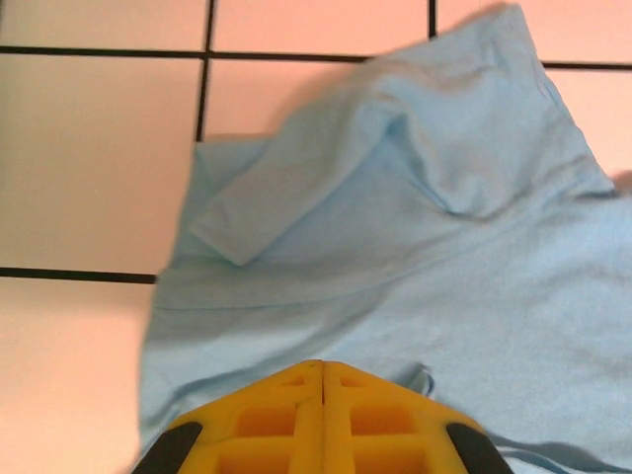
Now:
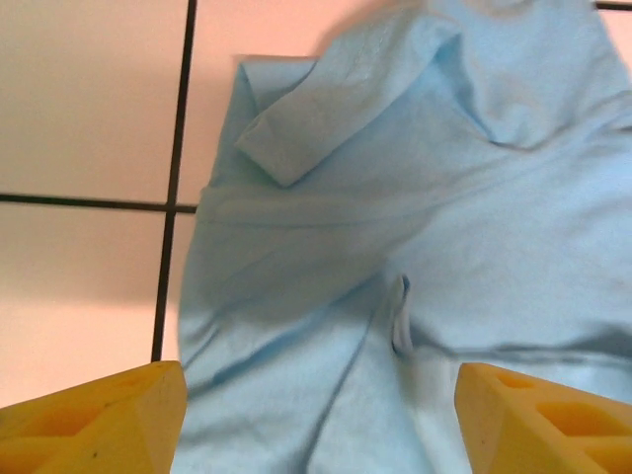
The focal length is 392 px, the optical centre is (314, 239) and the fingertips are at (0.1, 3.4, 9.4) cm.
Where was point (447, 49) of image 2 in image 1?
[398, 124]
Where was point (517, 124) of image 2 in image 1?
[473, 194]
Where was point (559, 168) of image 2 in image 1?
[516, 237]
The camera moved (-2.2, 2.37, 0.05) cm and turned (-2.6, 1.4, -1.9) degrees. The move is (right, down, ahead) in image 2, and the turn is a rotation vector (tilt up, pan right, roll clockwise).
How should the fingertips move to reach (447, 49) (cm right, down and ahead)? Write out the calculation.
Same point in image 1: (398, 124)
Lens distortion: small
Corrected for the turn = (398, 124) rotated by (2.6, -1.4, 1.9) degrees = (393, 108)
Shift in y = 108 − 49 = 59 px
Pixels from centre = 108 − 239 = -131 px
Depth = (focal length × move down − pixels from centre × move ahead) ÷ shift = (392 × 2.37 − (-131) × 0.05) ÷ 59 = (929.04 − (-6.55)) ÷ 59 = 935.59 ÷ 59 = 15.9 cm
Right of the camera = (x − centre x) × depth ÷ focal length = (447 − 314) × 15.9 ÷ 392 = 5.4 cm
Down from the camera = (y − centre y) × depth ÷ focal length = (49 − 239) × 15.9 ÷ 392 = -7.7 cm
Offset = (right, down, depth) − fingertips = (5.4, -7.7, 15.9) − (0.1, 3.4, 9.4) = (5.3, -11.1, 6.5) cm
Would closing now pinch that exact spot? no
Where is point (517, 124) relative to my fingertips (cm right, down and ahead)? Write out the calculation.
Same point in image 1: (473, 194)
Lens distortion: small
Corrected for the turn = (473, 194) rotated by (2.6, -1.4, 1.9) degrees = (465, 182)
Shift in y = 182 − 124 = 58 px
Pixels from centre = 182 − 239 = -57 px
Depth = (focal length × move down − pixels from centre × move ahead) ÷ shift = (392 × 2.37 − (-57) × 0.05) ÷ 58 = (929.04 − (-2.85)) ÷ 58 = 931.89 ÷ 58 = 16.1 cm
Right of the camera ≈ 8.5 cm
Down from the camera ≈ -4.8 cm
Offset = (right, down, depth) − fingertips = (8.5, -4.8, 16.1) − (0.1, 3.4, 9.4) = (8.4, -8.2, 6.7) cm
Would closing now pinch that exact spot? no
